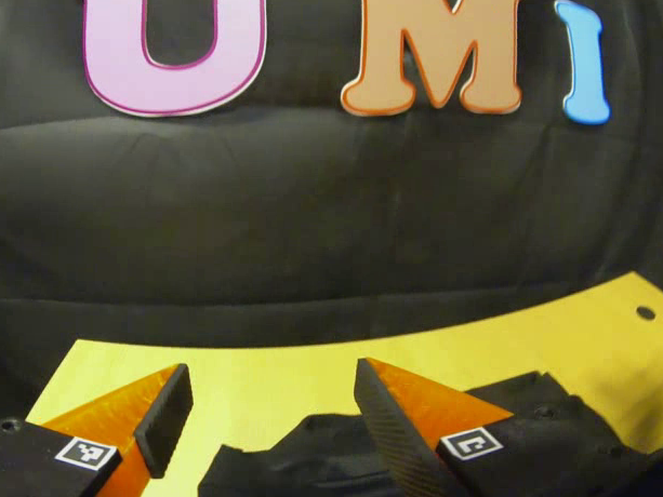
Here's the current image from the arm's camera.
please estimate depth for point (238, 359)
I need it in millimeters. around 397 mm
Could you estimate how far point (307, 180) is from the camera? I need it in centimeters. around 41 cm
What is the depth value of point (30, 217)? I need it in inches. around 13 in
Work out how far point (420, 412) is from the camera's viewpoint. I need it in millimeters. around 99 mm
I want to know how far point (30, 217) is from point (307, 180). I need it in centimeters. around 39 cm
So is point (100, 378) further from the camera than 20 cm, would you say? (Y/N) Y
